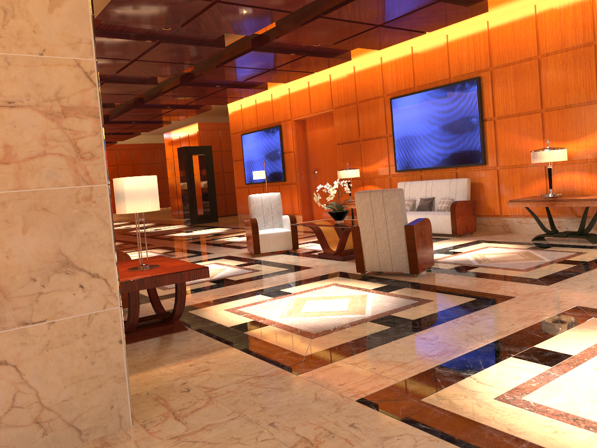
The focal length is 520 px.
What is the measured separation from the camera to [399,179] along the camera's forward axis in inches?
401

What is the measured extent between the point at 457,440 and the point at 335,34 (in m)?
6.68

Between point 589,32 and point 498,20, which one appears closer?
point 589,32

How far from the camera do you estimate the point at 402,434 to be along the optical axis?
2.25 meters

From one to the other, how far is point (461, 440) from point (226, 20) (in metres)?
5.90

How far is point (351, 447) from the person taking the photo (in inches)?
85.5

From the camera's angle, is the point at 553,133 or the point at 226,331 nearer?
the point at 226,331

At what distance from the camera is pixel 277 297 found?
16.8 feet

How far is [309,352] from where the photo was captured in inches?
134

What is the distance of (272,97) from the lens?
13463 millimetres

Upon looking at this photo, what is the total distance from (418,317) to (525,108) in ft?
17.1

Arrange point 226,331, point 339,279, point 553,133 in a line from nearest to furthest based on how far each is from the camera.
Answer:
point 226,331
point 339,279
point 553,133

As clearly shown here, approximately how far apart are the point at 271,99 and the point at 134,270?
1004 centimetres

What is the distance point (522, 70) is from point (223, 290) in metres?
5.67

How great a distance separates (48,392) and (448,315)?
2.84 m

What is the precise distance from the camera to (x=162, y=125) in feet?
55.4

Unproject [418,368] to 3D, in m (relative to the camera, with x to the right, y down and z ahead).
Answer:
(0.69, 0.95, 2.98)

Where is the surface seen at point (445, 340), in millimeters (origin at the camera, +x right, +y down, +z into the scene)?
(972, 908, 3425)

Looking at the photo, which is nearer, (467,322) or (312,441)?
(312,441)

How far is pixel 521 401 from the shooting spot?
8.09 ft

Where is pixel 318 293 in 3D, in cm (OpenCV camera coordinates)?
(20, 90, 513)

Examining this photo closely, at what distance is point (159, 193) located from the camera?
27773mm

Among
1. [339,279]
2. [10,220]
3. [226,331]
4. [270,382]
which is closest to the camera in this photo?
[10,220]
